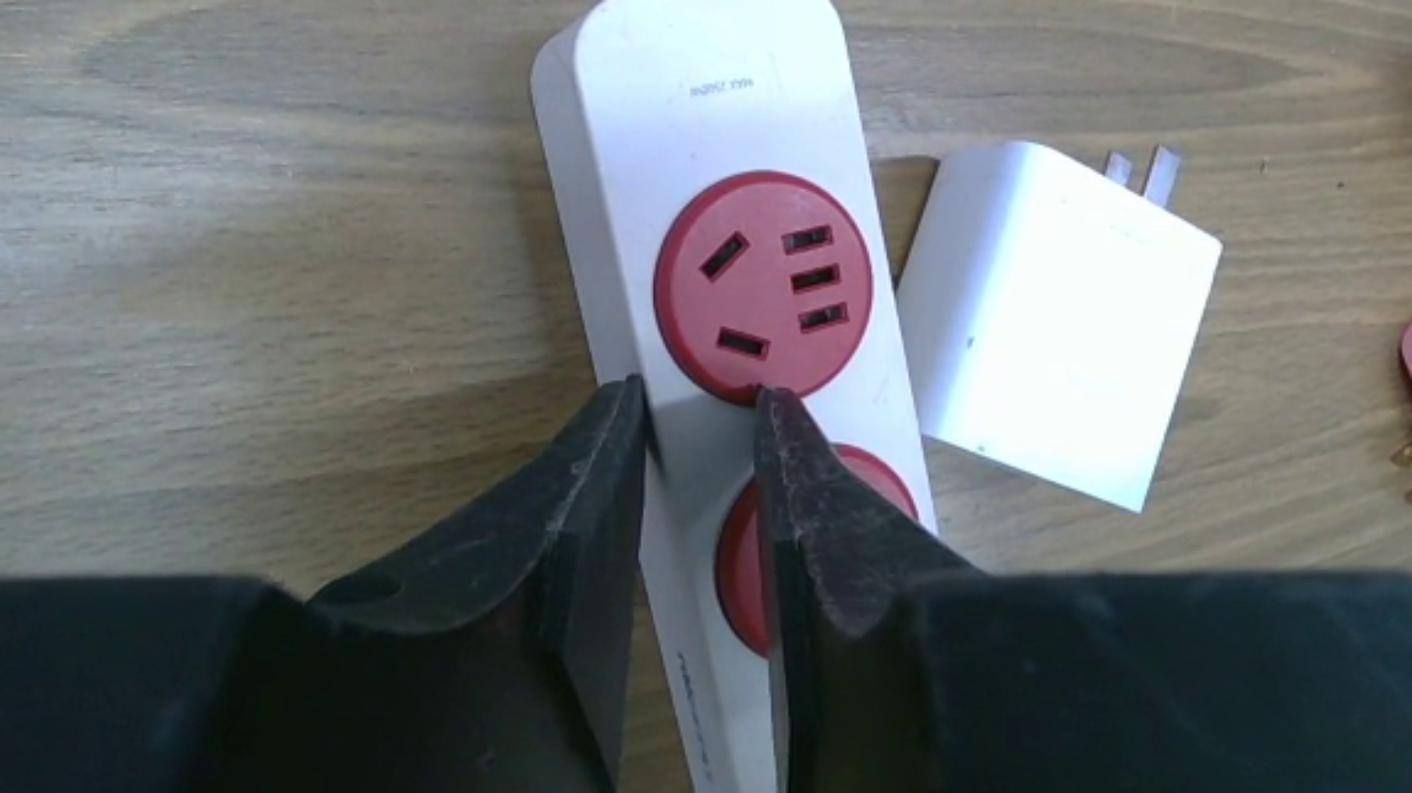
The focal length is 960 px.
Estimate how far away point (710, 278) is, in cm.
14.2
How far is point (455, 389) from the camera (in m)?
0.161
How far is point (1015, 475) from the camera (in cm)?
20.6
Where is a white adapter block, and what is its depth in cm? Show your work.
Position in the image: (1054, 317)
Edges: (998, 460), (1097, 172)
Span in pixels = sqrt((1097 - 998)**2 + (460 - 172)**2) = 305 px
Real span ~ 5.5 cm
Depth = focal length * real span / span in pixels = 960 * 5.5 / 305 = 17.3 cm
